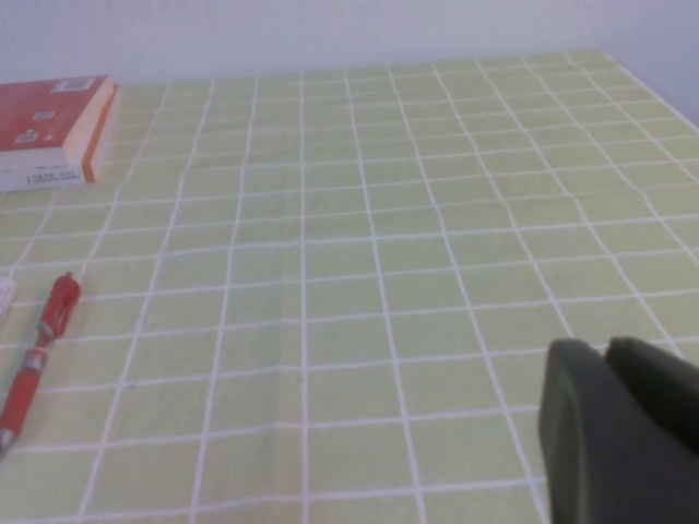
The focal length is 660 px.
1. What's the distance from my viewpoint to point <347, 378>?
33.9 cm.
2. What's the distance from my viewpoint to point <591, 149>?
54.1 cm.
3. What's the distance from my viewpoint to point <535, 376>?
33.2 cm.
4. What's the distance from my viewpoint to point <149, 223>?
48.2 cm.
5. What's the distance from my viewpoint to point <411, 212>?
47.4 cm.
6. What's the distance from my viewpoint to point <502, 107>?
62.4 cm.
